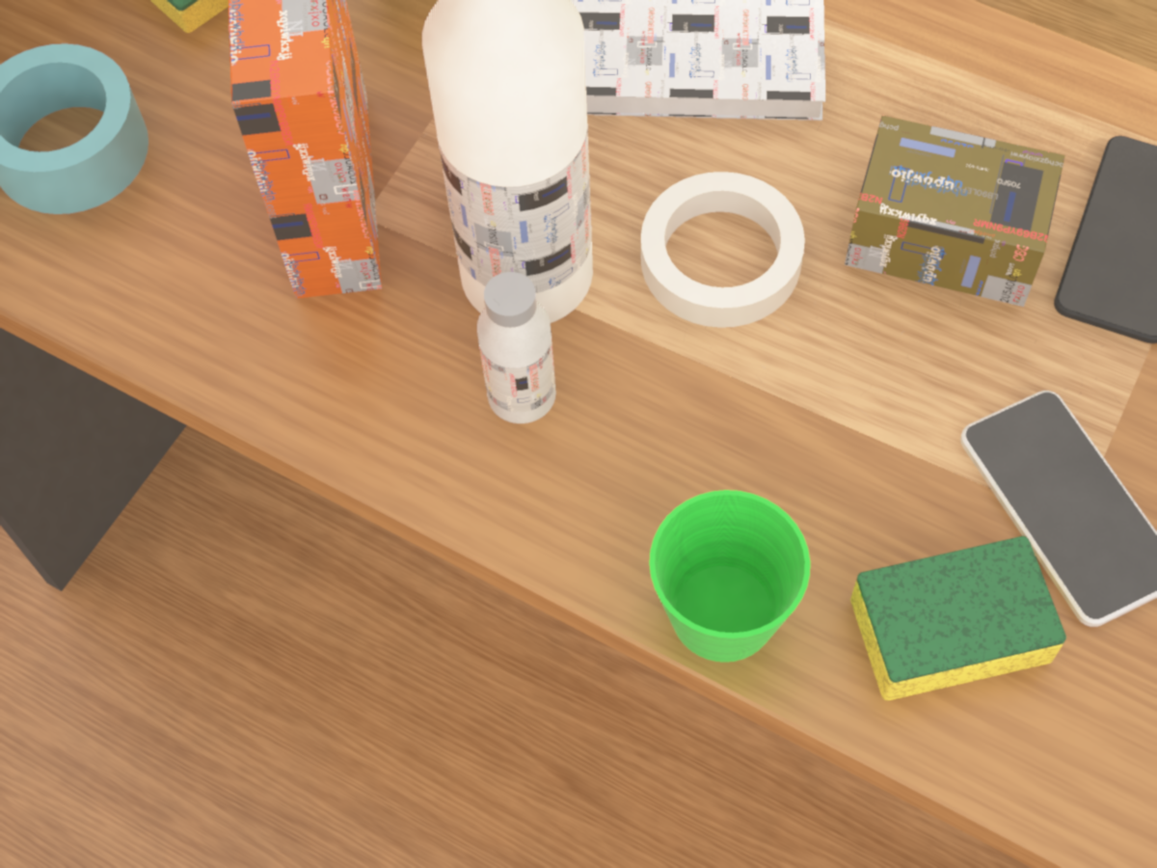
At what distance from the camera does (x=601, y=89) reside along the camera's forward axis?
116.2cm

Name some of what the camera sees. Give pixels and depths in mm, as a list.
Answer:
- sponge [956, 617]: 958 mm

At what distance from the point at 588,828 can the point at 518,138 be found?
3.042ft

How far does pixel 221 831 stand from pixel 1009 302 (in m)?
0.99

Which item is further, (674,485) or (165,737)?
(165,737)

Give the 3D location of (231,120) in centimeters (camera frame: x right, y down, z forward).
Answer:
(-24.4, -22.1, 118.5)

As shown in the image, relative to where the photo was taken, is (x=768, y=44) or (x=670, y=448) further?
(x=768, y=44)

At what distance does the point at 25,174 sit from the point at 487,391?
345mm

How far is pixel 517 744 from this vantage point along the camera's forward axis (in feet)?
5.61

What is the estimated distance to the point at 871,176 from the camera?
1068 millimetres

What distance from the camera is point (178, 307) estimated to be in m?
1.11

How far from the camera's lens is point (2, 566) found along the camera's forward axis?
1.82 m

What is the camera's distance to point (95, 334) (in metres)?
1.11

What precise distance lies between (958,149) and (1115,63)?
19.2 cm

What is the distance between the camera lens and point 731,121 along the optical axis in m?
1.17

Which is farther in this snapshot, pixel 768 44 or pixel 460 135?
pixel 768 44

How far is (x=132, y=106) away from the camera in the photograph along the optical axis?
3.741ft

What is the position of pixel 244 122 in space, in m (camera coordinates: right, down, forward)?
(-0.188, -0.175, 0.950)
